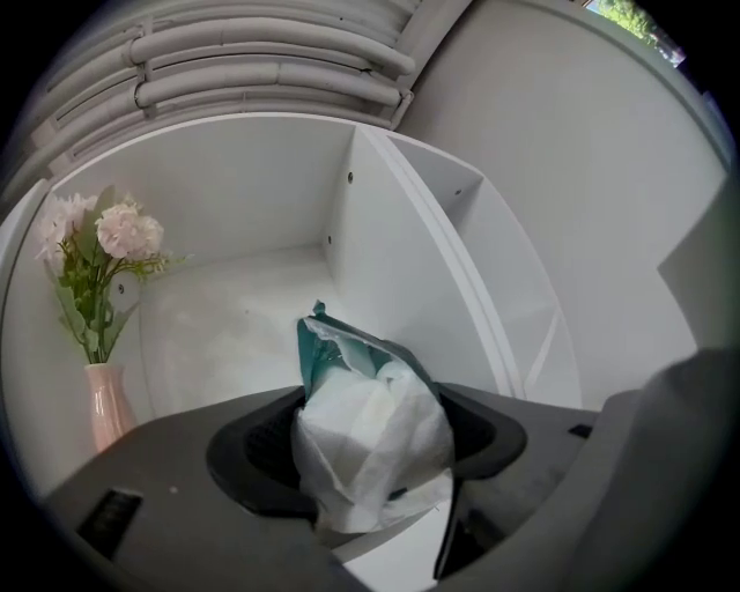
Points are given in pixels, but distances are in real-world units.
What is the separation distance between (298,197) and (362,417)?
0.845 ft

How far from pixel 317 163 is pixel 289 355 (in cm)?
27.7

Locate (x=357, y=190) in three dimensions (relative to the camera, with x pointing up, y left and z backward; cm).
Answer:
(12.0, 1.4, -18.2)

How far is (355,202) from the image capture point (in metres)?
0.193

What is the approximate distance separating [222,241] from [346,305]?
226 mm

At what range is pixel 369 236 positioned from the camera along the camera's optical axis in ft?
0.609

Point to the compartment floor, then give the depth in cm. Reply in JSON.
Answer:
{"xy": [231, 337], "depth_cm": 23.1}

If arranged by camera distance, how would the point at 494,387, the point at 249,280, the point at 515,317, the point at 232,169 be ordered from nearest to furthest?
the point at 494,387, the point at 232,169, the point at 249,280, the point at 515,317

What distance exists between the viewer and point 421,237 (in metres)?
0.126

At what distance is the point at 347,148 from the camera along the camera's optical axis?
173 millimetres

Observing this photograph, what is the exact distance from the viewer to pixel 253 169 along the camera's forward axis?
150 mm

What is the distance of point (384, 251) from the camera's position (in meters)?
0.170

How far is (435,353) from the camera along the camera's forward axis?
14.0 centimetres

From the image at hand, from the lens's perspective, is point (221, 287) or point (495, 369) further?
point (221, 287)

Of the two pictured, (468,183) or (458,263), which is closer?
(458,263)

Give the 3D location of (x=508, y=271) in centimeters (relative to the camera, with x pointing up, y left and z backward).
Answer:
(4.7, -27.7, -29.5)

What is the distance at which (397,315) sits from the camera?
0.578ft

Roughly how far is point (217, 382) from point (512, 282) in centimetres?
54.8
